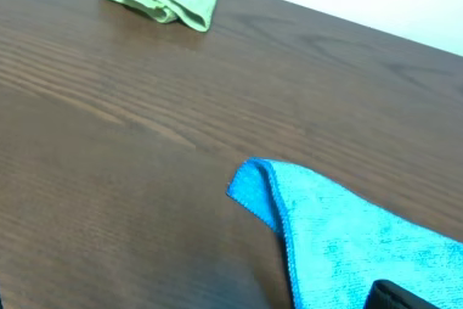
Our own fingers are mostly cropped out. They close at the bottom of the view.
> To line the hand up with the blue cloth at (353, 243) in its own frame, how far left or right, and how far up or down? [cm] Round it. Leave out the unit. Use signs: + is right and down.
11, 9
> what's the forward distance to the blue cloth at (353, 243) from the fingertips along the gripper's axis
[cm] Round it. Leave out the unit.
14
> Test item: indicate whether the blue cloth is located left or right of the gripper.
right
